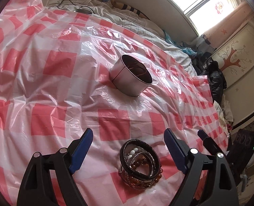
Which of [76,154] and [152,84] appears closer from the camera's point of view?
[76,154]

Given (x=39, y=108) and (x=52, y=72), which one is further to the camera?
(x=52, y=72)

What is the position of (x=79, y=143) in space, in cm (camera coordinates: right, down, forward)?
(-4.4, 3.7, 8.3)

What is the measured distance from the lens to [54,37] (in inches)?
6.23

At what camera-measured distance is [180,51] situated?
2.646ft

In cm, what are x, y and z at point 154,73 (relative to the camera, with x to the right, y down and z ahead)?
(10.4, -11.3, 37.8)

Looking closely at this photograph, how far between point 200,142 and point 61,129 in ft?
1.379

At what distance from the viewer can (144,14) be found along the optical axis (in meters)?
0.736

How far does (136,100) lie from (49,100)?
180mm

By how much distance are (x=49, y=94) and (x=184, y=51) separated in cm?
117.4

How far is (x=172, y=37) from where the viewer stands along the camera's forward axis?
99.7cm

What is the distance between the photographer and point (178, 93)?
388mm

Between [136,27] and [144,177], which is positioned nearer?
[144,177]

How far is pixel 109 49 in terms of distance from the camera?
272 millimetres

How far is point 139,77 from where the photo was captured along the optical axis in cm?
27.1

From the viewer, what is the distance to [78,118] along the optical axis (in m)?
0.148

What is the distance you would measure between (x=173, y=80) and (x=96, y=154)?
449mm
